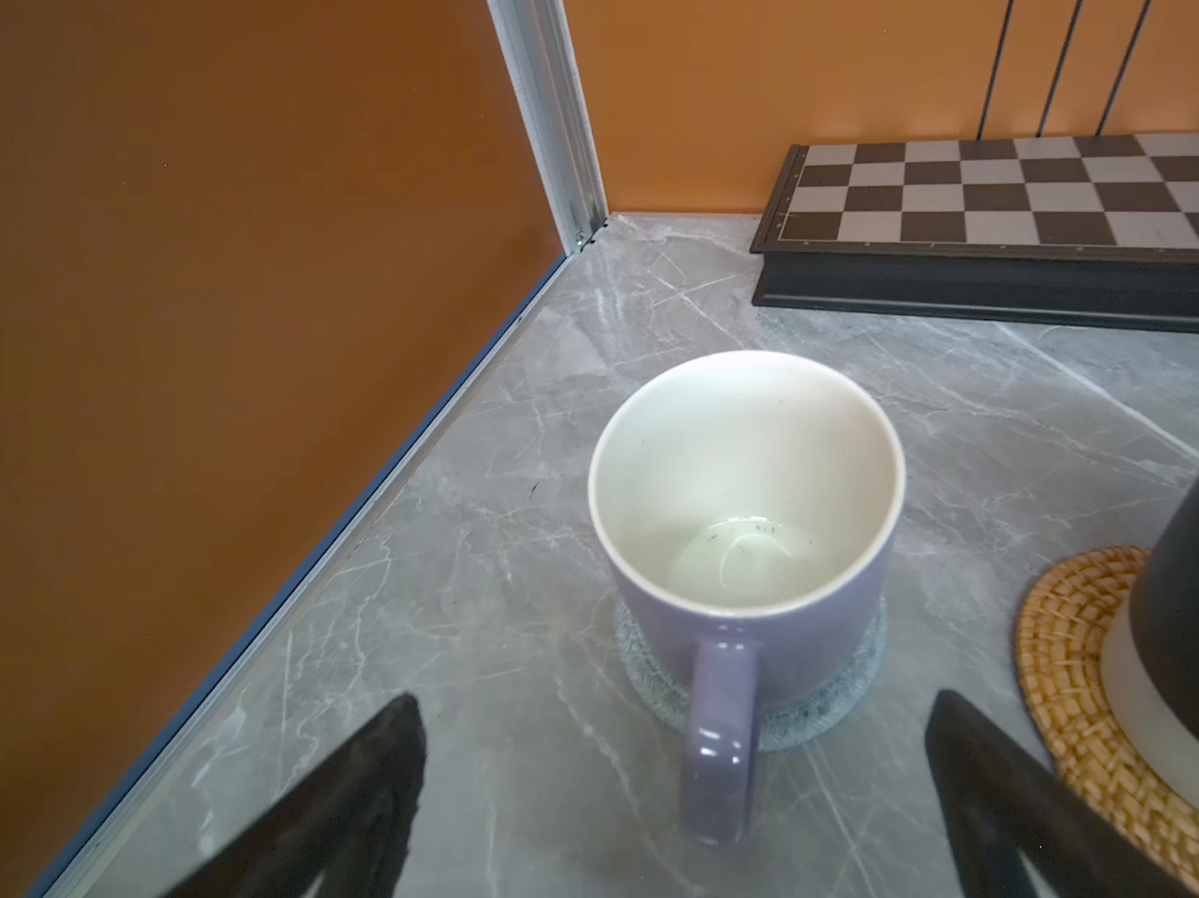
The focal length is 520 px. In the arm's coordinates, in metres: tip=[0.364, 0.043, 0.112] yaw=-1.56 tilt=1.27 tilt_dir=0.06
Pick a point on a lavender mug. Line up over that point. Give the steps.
Lavender mug: pixel (755, 639)
Going straight down, the gripper lands at: (686, 767)
Gap right in the image ≈ 0.017 m
Gap up in the image ≈ 0.022 m
Image right, in the arm's axes = (cos(yaw), sin(yaw)) = (cos(-1.56), sin(-1.56)) = (0.011, -1.000)
Image up, in the arm's axes = (-sin(yaw), cos(yaw)) = (1.000, 0.011)
Move = gap right · image right + gap up · image up = 0.017 · (0.011, -1.000) + 0.022 · (1.000, 0.011) = (0.022, -0.017) m
Target = tip + move = (0.364, 0.043) + (0.022, -0.017) = (0.386, 0.026) m
Distance to move = √(0.022² + (-0.017)²) = 0.028 m
Lined up to begin with (within 0.02 m)? 0.028 ≥ 0.02, so no
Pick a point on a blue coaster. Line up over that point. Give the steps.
Blue coaster: pixel (828, 710)
Going straight down, the gripper lands at: (686, 767)
Gap right in the image ≈ 0.042 m
Gap up in the image ≈ 0.032 m
Image right, in the arm's axes = (cos(yaw), sin(yaw)) = (cos(-1.56), sin(-1.56)) = (0.011, -1.000)
Image up, in the arm's axes = (-sin(yaw), cos(yaw)) = (1.000, 0.011)
Move = gap right · image right + gap up · image up = 0.042 · (0.011, -1.000) + 0.032 · (1.000, 0.011) = (0.032, -0.042) m
Target = tip + move = (0.364, 0.043) + (0.032, -0.042) = (0.396, 0.001) m
Distance to move = √(0.032² + (-0.042)²) = 0.053 m
Lined up to begin with (within 0.02 m)? 0.053 ≥ 0.02, so no
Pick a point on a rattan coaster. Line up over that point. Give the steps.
Rattan coaster: pixel (1076, 654)
Going straight down, the gripper lands at: (686, 767)
Gap right in the image ≈ 0.131 m
Gap up in the image ≈ 0.045 m
Image right, in the arm's axes = (cos(yaw), sin(yaw)) = (cos(-1.56), sin(-1.56)) = (0.011, -1.000)
Image up, in the arm's axes = (-sin(yaw), cos(yaw)) = (1.000, 0.011)
Move = gap right · image right + gap up · image up = 0.131 · (0.011, -1.000) + 0.045 · (1.000, 0.011) = (0.046, -0.131) m
Target = tip + move = (0.364, 0.043) + (0.046, -0.131) = (0.410, -0.088) m
Distance to move = √(0.046² + (-0.131)²) = 0.139 m
Lined up to begin with (within 0.02 m)? 0.139 ≥ 0.02, so no
